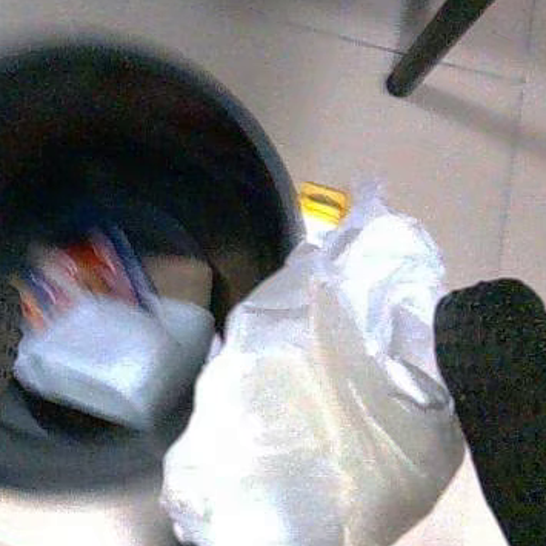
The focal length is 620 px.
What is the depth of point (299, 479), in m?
0.101
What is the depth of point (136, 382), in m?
0.453
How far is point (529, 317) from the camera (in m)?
0.081
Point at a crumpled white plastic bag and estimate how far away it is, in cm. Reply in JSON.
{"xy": [323, 394], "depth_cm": 10.4}
